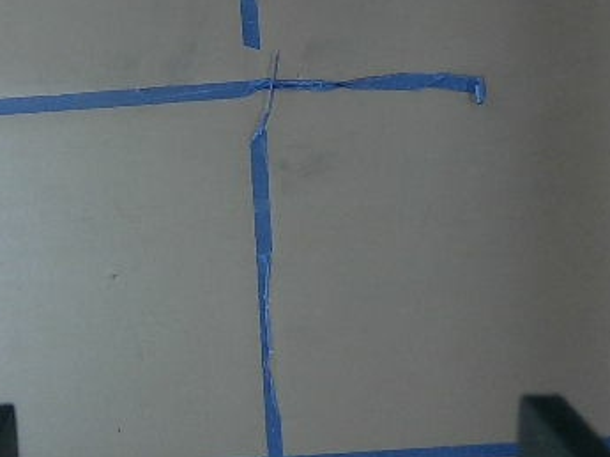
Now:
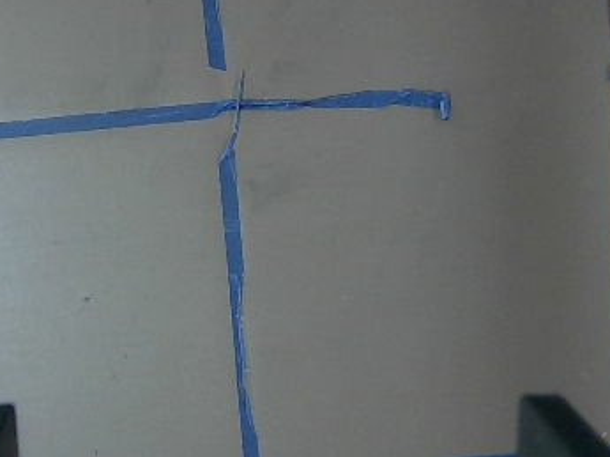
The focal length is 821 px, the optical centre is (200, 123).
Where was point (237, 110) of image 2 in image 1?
[271, 90]
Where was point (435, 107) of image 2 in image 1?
[470, 91]
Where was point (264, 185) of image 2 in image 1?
[295, 165]
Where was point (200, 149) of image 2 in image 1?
[232, 128]
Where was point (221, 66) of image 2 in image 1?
[256, 45]
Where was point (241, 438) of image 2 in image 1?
[265, 419]
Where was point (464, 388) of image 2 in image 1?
[489, 374]
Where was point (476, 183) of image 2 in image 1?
[508, 168]
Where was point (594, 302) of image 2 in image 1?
out of view
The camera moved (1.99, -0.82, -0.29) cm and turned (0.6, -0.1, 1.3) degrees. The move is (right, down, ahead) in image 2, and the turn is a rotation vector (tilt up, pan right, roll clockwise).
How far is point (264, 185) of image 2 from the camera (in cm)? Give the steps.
In image 1: (295, 165)
Lens distortion: small
Without the rotation = (295, 165) rotated by (-0.6, 0.1, -1.3) degrees = (298, 171)
Shift in x = 298 - 264 = 34 px
Pixels from centre = 298 - 200 = 98 px
Depth = (focal length * move right - pixels from centre * move ahead) / shift = (821 * 1.99 - 98 * (-0.29)) / 34 = (1633.79 - (-28.42)) / 34 = 1662.21 / 34 = 48.9 cm
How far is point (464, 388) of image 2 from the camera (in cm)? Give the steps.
In image 1: (489, 374)
Lens distortion: small
Without the rotation = (489, 374) rotated by (-0.6, 0.1, -1.3) degrees = (497, 377)
Shift in x = 497 - 464 = 33 px
Pixels from centre = 497 - 200 = 297 px
Depth = (focal length * move right - pixels from centre * move ahead) / shift = (821 * 1.99 - 297 * (-0.29)) / 33 = (1633.79 - (-86.13)) / 33 = 1719.92 / 33 = 52.1 cm
